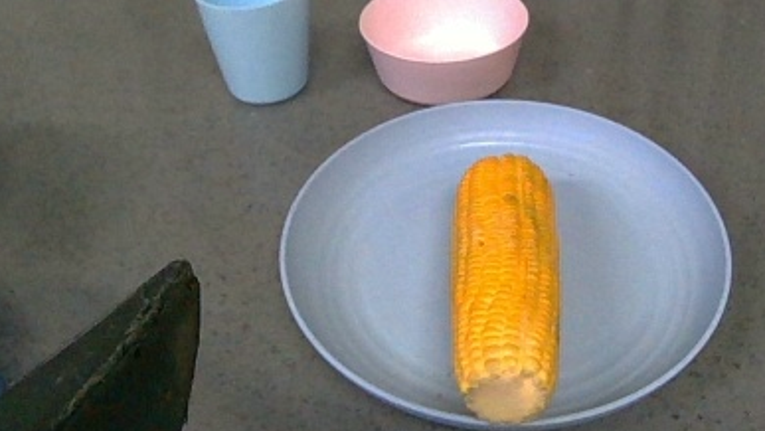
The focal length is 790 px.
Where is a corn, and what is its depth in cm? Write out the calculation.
Location: (507, 285)
Edge pixels: (451, 288), (558, 288)
Apparent size = 558 − 451 = 107 px
Real size ≈ 4.6 cm
Distance from the camera = focal length × real size / apparent size = 790 × 4.6 / 107 = 34.0 cm
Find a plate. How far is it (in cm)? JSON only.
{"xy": [647, 265], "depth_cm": 41.0}
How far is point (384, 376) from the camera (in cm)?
35.1
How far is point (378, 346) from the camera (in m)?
0.370
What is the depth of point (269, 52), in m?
0.524
